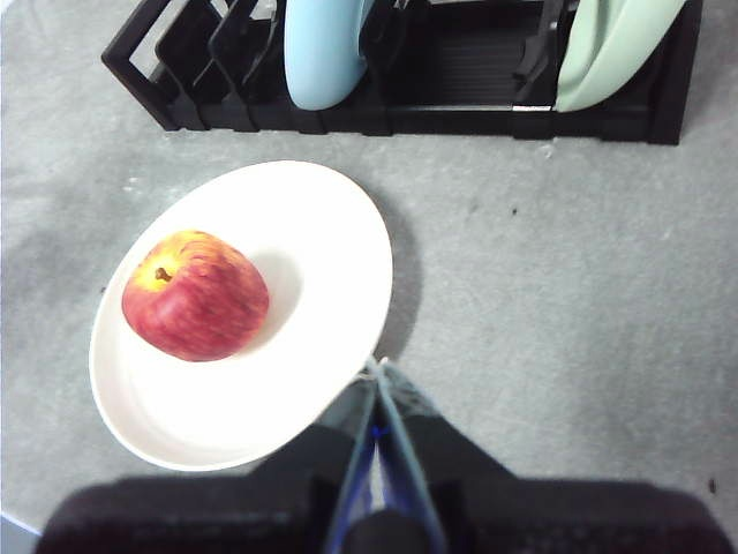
From the lens, point (x=53, y=341) is about 37.9 centimeters away.
The actual distance between point (x=129, y=407) and point (x=209, y=158) is close to 20.7 centimeters.
Along the camera's viewing axis, point (x=209, y=158) is 42.3 centimeters out.
The straight-line distance between point (x=359, y=478) and point (x=436, y=537) is 2.9 centimeters.
Between point (x=476, y=357) and point (x=436, y=537), the one more in the foreground is point (x=436, y=537).
Point (x=359, y=478) is at a depth of 9.6 centimeters.
The camera depth at point (x=129, y=407) is 31.1 centimeters.
Looking through the camera, point (x=610, y=396) is about 24.2 centimeters away.
